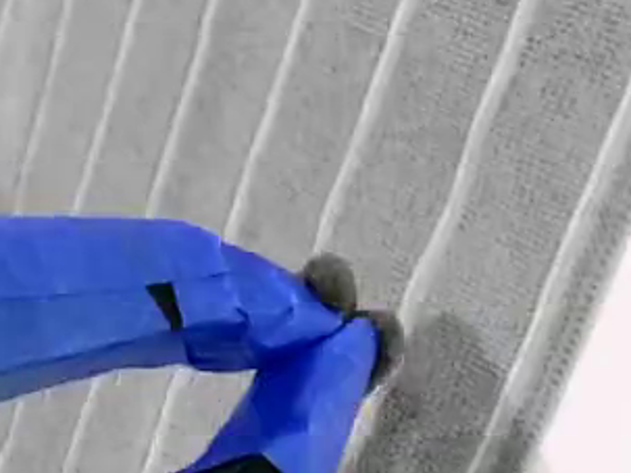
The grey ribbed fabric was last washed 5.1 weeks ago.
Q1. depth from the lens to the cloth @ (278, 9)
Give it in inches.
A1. 7.6 inches

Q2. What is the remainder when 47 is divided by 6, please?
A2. 5

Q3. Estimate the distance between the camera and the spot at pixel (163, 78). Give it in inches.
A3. 8.5 inches

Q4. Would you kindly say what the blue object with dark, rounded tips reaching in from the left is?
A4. It appears to be the gripper's fingers.

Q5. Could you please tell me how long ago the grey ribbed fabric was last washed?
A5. It was last washed 5.1 weeks ago.

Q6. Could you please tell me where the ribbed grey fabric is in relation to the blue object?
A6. Underneath it

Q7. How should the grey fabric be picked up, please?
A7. Pinch it gently without snagging

